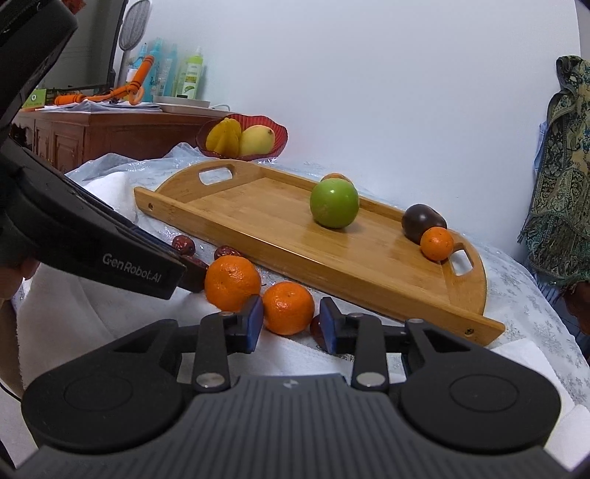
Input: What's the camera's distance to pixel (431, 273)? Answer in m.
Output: approx. 0.267 metres
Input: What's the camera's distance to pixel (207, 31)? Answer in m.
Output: approx. 0.783 metres
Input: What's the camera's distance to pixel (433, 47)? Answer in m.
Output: approx. 0.552 metres
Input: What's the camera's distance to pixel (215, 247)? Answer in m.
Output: approx. 0.241 metres
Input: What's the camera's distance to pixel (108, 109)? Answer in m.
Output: approx. 0.422 metres
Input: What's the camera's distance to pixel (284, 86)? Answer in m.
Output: approx. 0.757 metres
